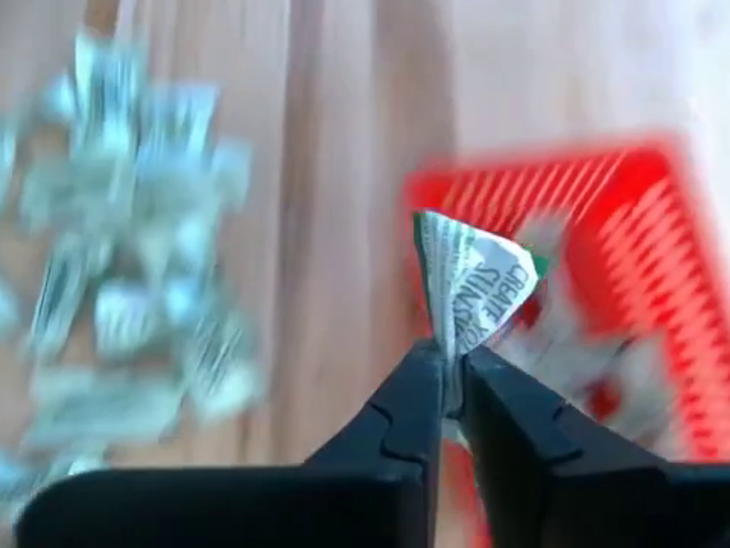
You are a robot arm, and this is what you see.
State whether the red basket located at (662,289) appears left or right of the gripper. right
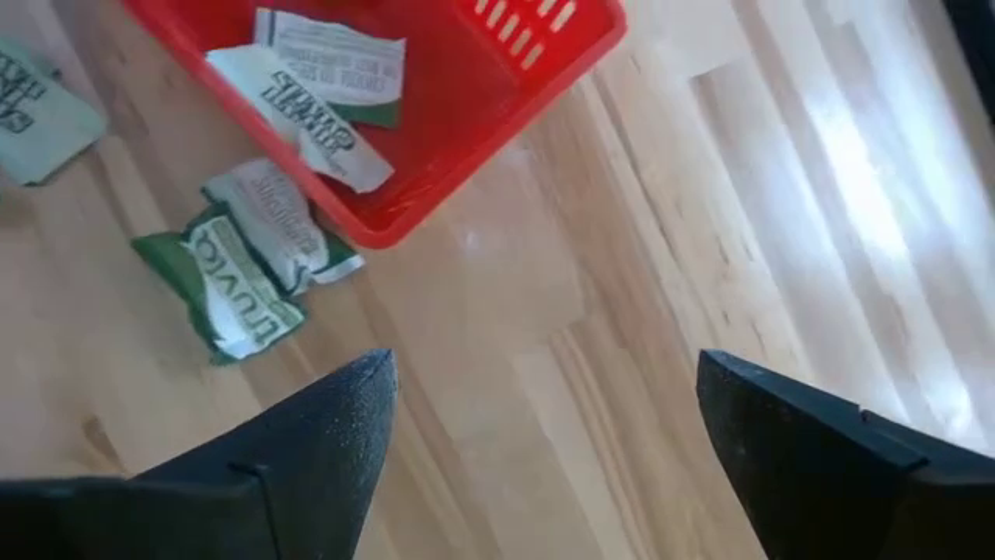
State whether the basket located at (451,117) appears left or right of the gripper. left
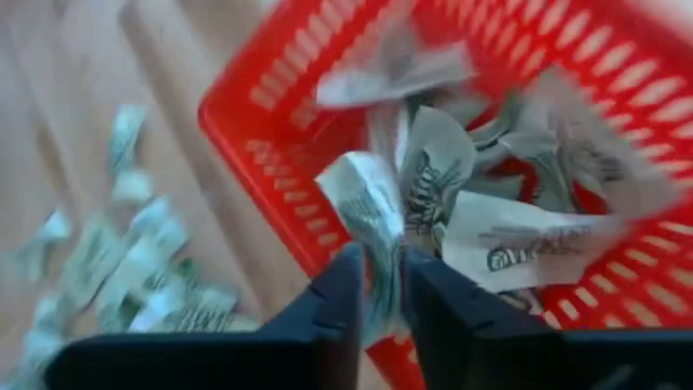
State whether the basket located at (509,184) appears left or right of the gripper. right
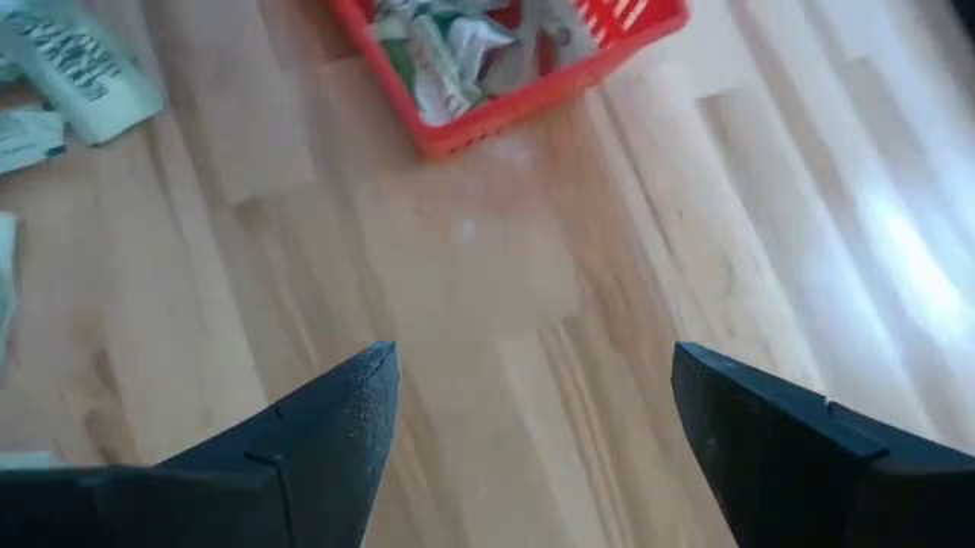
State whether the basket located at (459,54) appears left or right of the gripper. left
